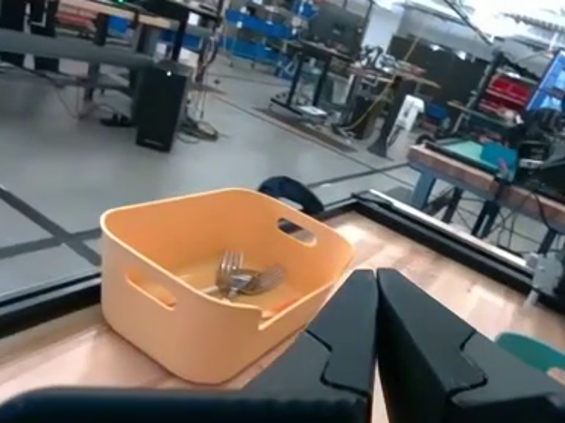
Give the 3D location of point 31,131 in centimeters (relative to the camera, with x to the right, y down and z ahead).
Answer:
(-157.9, -51.1, 327.7)

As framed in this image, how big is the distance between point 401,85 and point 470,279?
14.992ft

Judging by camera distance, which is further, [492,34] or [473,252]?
[492,34]

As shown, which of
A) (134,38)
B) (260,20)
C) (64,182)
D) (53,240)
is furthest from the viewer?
(260,20)

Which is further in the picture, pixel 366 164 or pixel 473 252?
pixel 366 164

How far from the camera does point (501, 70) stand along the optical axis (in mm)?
3415

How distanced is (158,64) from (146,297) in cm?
342.7

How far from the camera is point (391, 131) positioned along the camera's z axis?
5123 millimetres

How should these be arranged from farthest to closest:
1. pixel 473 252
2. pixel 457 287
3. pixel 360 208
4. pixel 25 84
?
pixel 25 84 → pixel 360 208 → pixel 473 252 → pixel 457 287

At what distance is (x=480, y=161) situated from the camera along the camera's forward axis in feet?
6.267

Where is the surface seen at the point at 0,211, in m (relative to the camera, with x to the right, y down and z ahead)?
(-1.216, -0.001, 2.265)

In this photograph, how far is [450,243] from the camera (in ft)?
2.514

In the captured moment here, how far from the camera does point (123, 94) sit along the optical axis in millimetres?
4548

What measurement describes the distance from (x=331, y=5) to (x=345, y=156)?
1.656 m

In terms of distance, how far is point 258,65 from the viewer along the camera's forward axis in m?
5.480

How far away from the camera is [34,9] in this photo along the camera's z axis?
341.4cm

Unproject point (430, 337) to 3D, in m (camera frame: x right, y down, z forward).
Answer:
(0.022, 0.019, 0.071)

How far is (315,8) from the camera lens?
17.106 feet

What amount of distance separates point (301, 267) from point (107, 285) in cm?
19.4

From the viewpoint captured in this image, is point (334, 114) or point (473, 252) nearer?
point (473, 252)

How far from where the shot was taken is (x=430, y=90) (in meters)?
4.948

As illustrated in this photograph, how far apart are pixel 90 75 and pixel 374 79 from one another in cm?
265.7

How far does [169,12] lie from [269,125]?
164.0cm
